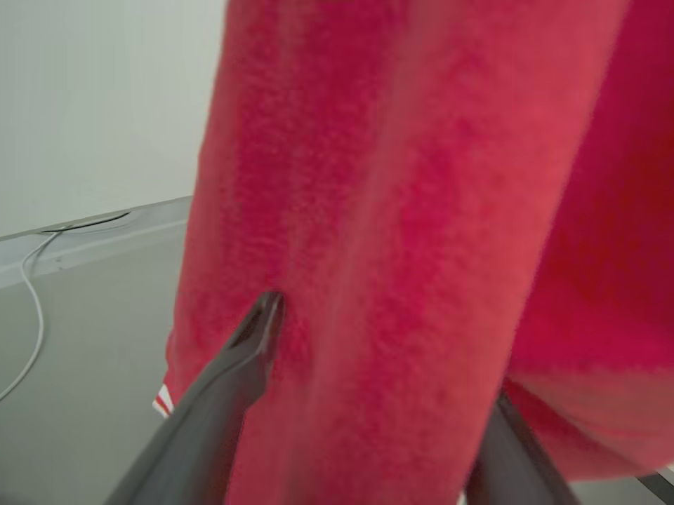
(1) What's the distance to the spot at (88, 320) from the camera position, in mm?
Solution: around 498 millimetres
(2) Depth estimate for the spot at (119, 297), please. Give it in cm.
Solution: around 54.8 centimetres
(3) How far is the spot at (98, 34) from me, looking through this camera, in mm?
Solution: around 522 millimetres
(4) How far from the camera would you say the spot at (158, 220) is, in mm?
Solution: around 734 millimetres
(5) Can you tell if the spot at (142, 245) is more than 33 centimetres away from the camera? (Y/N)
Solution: Y
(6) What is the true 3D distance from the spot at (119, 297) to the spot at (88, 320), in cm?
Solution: around 6.0 centimetres
